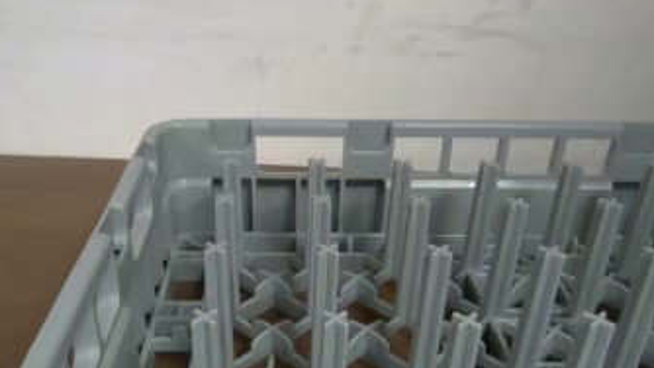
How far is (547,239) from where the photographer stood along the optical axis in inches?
17.56

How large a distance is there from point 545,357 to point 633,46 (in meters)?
0.344

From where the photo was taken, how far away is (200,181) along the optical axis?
441 millimetres

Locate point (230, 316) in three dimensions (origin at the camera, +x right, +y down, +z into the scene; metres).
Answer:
(-0.055, 0.075, 0.351)

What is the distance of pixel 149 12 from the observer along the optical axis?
0.579 meters

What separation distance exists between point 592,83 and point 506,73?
0.078 m

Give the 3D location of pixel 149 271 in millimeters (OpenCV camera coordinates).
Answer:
(-107, 52, 372)

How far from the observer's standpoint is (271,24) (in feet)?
1.916

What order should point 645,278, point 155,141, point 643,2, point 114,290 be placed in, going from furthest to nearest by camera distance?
point 643,2 > point 155,141 > point 645,278 > point 114,290

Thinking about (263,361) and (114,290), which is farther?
(263,361)

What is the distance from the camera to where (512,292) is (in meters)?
0.416

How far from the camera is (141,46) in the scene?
1.941 ft

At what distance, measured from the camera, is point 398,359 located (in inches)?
13.85

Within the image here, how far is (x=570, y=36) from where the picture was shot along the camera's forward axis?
1.925 ft

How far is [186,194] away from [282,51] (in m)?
0.208

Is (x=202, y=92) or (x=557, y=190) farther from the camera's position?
(x=202, y=92)

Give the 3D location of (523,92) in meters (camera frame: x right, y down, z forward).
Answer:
(0.178, -0.082, 0.607)

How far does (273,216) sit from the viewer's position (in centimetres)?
45.4

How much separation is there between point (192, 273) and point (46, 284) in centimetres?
10.7

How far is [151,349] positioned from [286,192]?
15.4 centimetres

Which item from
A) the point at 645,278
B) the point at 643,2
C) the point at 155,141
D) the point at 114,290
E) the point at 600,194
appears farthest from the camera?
the point at 643,2

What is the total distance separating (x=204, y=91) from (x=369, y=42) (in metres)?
0.160

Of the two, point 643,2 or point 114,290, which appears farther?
point 643,2
